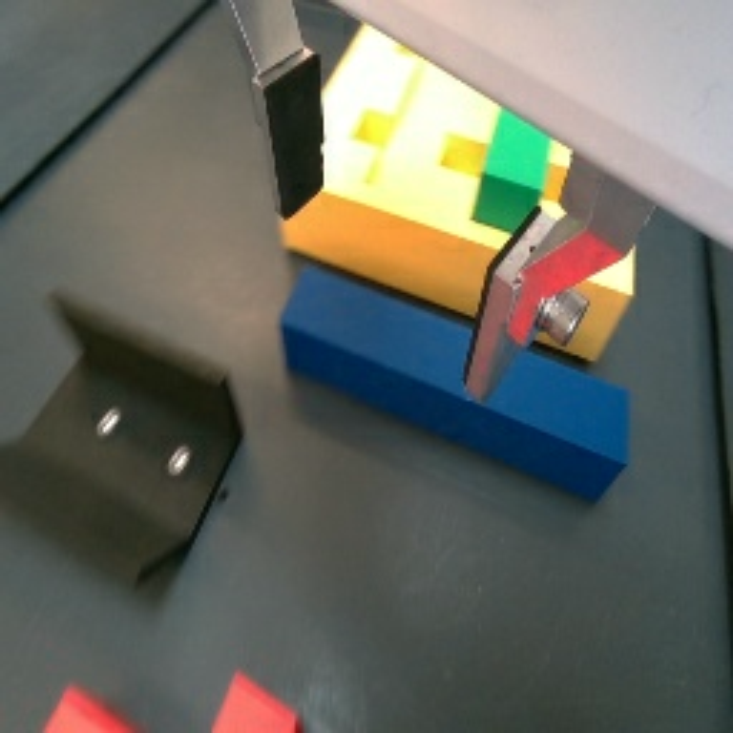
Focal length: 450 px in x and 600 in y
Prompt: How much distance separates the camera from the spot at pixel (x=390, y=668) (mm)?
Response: 218

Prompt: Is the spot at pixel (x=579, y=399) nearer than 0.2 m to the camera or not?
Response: no

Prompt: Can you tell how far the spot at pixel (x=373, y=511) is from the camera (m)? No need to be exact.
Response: 0.25

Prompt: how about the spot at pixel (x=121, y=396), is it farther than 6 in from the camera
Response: yes

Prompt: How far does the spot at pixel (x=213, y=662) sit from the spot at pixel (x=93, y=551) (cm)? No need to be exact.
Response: 7

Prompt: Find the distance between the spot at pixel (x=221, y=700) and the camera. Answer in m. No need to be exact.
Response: 0.21

